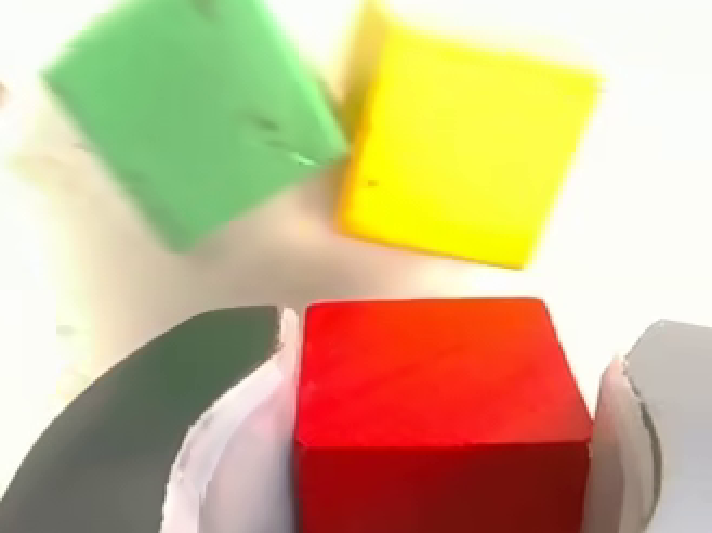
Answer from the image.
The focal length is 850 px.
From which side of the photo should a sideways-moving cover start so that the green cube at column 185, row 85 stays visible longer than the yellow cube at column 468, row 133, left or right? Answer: right
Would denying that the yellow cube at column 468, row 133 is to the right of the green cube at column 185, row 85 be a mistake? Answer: yes
